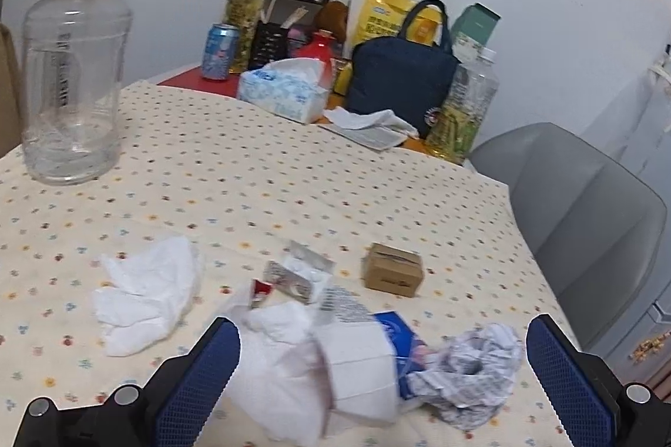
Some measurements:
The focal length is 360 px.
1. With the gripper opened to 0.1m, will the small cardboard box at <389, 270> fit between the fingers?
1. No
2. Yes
2.
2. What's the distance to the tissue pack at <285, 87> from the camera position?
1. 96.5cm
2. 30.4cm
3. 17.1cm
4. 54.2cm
4.
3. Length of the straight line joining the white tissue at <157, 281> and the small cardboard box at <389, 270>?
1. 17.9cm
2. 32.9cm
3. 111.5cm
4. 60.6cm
1.
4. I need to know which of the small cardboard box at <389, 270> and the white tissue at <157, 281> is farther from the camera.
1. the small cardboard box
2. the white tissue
1.
